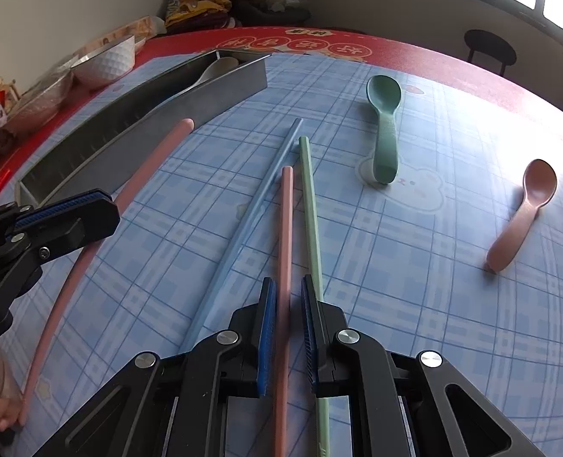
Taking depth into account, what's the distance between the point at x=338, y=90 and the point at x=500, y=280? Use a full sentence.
The distance of the point at x=338, y=90 from the point at x=500, y=280 is about 0.236 metres.
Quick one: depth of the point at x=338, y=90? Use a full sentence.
From the viewpoint of this photo, the point at x=338, y=90 is 0.252 metres away.
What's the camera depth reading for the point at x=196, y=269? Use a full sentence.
The point at x=196, y=269 sits 0.141 metres from the camera.
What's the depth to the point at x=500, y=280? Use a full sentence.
Judging by eye, the point at x=500, y=280 is 0.118 metres from the camera.
